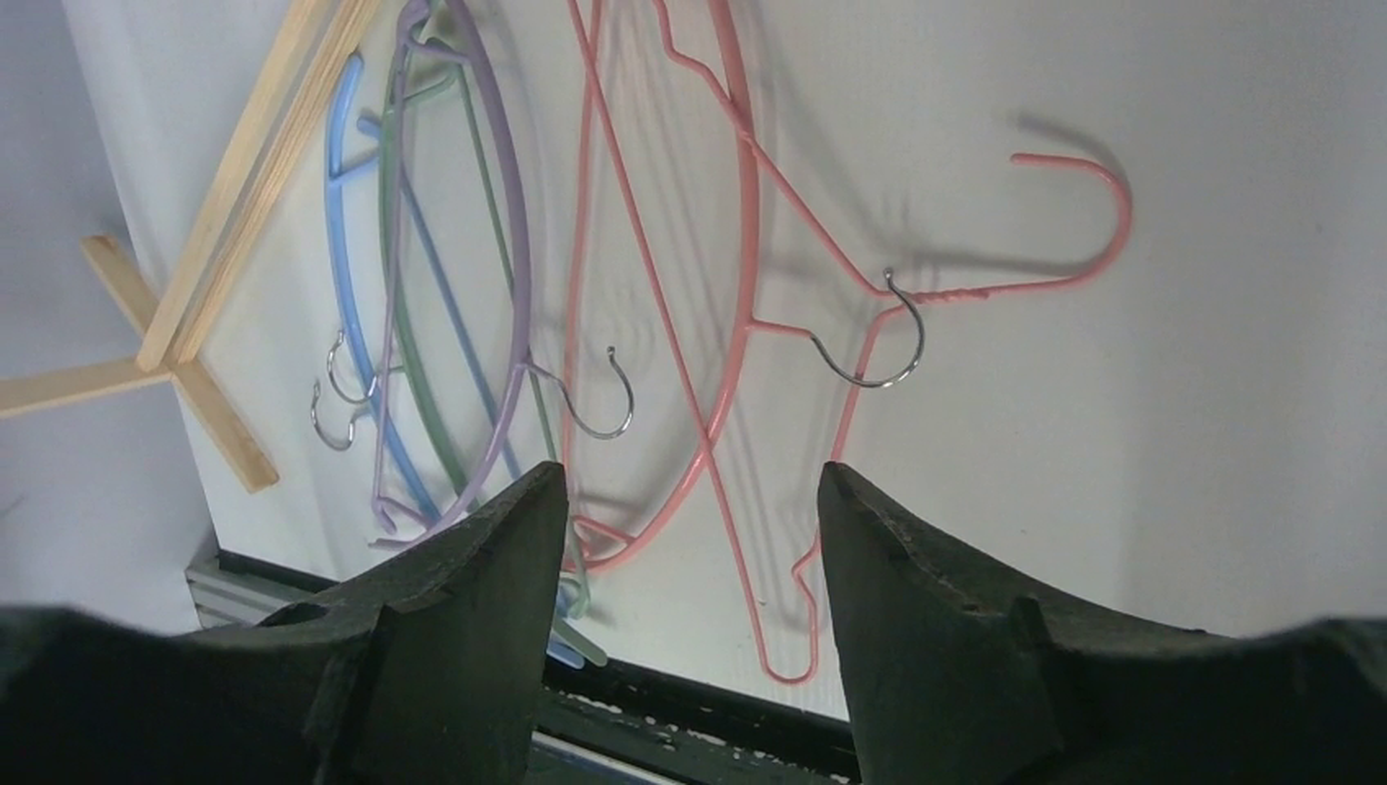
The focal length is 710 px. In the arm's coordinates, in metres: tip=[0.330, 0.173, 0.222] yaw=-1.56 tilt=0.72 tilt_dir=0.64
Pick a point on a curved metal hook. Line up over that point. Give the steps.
Curved metal hook: pixel (849, 376)
Going straight down, the gripper lands at: (897, 302)
Offset right in the picture ≈ -0.019 m
Offset up in the picture ≈ -0.039 m
Picture right, in the arm's axes = (cos(yaw), sin(yaw)) = (cos(-1.56), sin(-1.56)) = (0.011, -1.000)
Picture up, in the arm's axes = (-sin(yaw), cos(yaw)) = (1.000, 0.011)
Move = offset right × picture right + offset up × picture up = -0.019 × (0.011, -1.000) + (-0.039) × (1.000, 0.011) = (-0.039, 0.019) m
New position = tip + move = (0.330, 0.173) + (-0.039, 0.019) = (0.291, 0.192) m
Distance to move = √((-0.039)² + 0.019²) = 0.043 m
Lined up already (within 0.02 m)? 0.043 ≥ 0.02, so no
